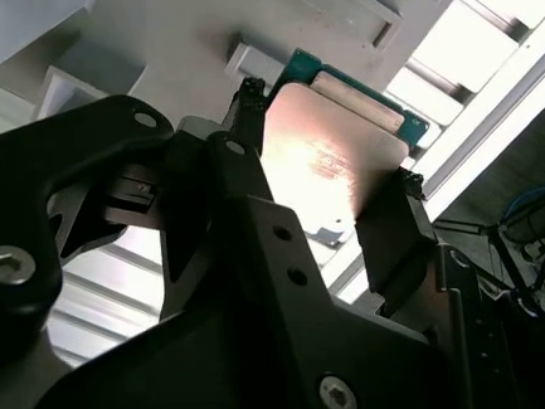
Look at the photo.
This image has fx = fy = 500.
Check whether the spot at pixel (215, 352) lies at a greater depth than the spot at pixel (457, 83). Answer in JSON. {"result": false}
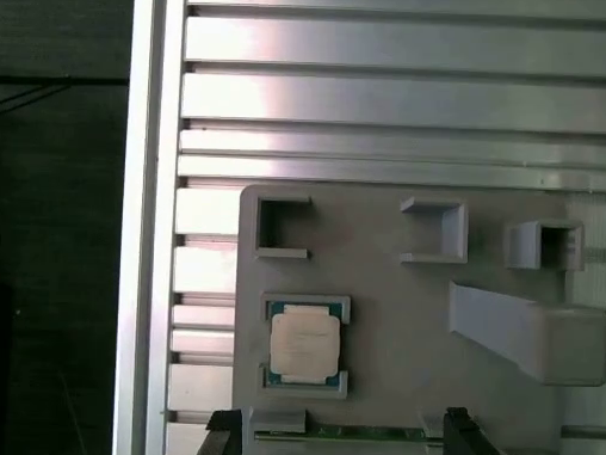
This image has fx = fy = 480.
Check whether the spot at pixel (449, 425) lies at a greater depth than the spot at pixel (558, 110). Answer in JSON. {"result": false}
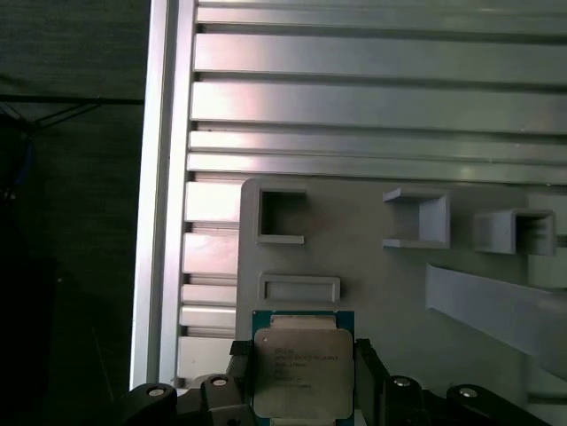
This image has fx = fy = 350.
Check whether the spot at pixel (527, 55) lies at a greater depth than the spot at pixel (351, 383). Answer in JSON. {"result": true}
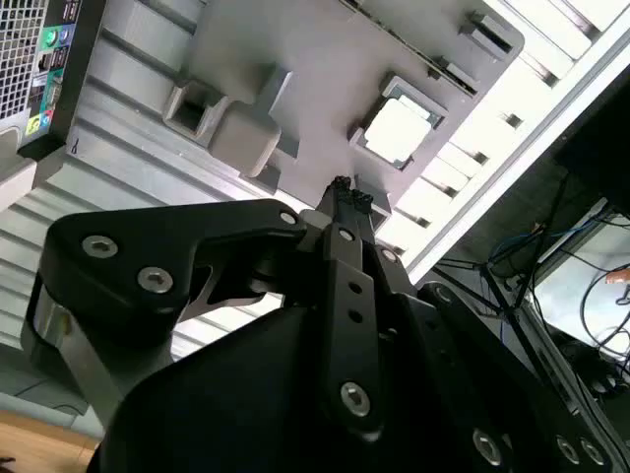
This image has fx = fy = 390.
Check whether the spot at pixel (445, 236) lies at a greater depth than the spot at pixel (383, 89). Answer in JSON. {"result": true}
